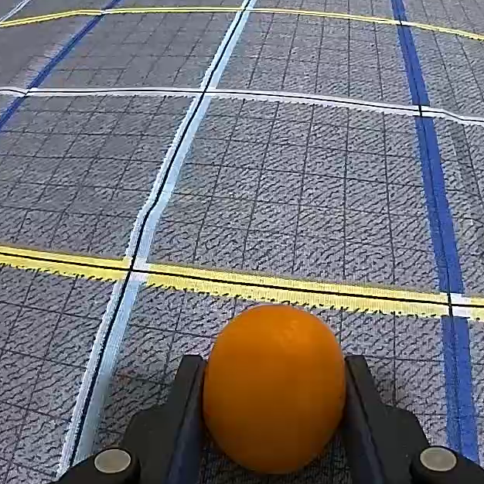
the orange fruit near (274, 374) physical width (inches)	1.2
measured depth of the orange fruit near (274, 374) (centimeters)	9.7
